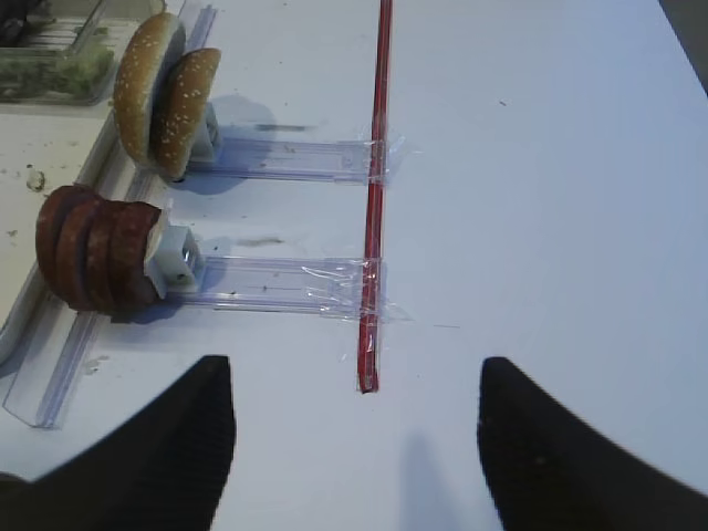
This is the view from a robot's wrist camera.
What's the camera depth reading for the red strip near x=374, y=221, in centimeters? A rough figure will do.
37 centimeters
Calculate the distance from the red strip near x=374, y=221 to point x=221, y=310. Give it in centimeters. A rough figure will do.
12 centimeters
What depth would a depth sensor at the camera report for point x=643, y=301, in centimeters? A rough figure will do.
33 centimeters
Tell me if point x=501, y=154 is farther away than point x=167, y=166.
yes
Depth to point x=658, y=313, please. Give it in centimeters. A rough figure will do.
32 centimeters
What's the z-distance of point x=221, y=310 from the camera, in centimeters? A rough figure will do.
33 centimeters
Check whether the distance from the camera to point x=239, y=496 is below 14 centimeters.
no
